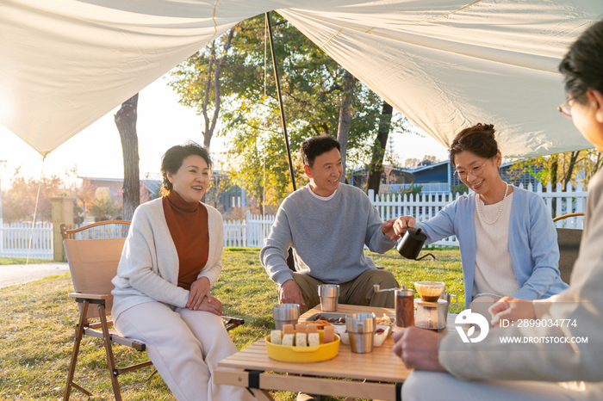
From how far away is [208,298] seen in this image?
2619 mm

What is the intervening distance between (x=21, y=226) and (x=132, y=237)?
11.2 meters

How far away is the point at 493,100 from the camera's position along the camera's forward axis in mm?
3699

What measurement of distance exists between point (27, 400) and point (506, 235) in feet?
10.2

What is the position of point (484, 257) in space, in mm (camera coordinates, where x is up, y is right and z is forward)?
(-331, 1057, 2566)

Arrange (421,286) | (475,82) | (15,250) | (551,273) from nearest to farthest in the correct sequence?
(421,286) < (551,273) < (475,82) < (15,250)

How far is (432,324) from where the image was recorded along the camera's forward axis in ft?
6.03

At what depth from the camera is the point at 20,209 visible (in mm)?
20172

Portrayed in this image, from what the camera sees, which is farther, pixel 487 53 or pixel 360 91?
pixel 360 91

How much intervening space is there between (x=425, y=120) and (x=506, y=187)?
1.69m

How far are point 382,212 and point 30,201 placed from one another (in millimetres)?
17650

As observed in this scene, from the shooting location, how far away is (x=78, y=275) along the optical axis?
2.85 metres

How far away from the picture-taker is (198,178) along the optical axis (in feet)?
9.08

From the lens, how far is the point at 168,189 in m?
2.93

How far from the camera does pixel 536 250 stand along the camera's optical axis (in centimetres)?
244

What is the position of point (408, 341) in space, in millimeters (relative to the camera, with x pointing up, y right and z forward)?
(-372, 283, 1175)

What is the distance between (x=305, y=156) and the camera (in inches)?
126

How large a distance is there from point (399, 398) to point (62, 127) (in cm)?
269

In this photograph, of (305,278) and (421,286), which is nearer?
(421,286)

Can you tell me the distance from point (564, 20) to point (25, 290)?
7580mm

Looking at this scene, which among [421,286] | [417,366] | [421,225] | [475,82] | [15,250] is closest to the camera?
[417,366]

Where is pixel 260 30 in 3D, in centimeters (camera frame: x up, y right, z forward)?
(444, -107, 1162)
